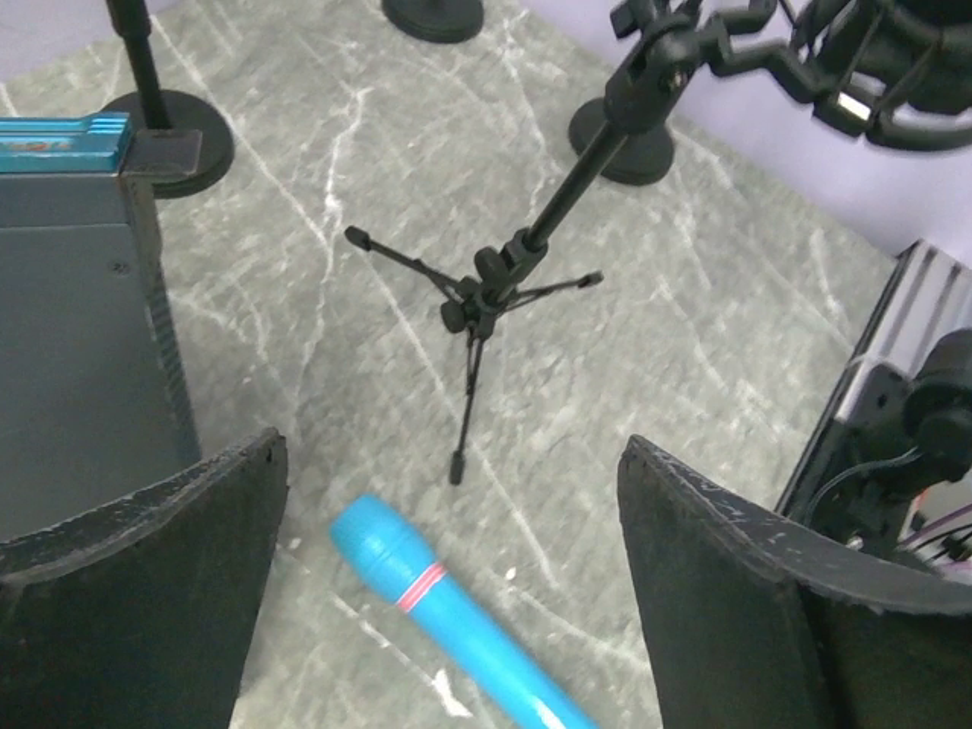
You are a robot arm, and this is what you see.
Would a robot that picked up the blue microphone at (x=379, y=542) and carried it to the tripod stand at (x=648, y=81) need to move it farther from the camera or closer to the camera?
Closer
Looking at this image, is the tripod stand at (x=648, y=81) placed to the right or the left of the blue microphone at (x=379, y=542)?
Right
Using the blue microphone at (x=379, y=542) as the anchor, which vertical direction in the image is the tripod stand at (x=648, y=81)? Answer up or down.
Up
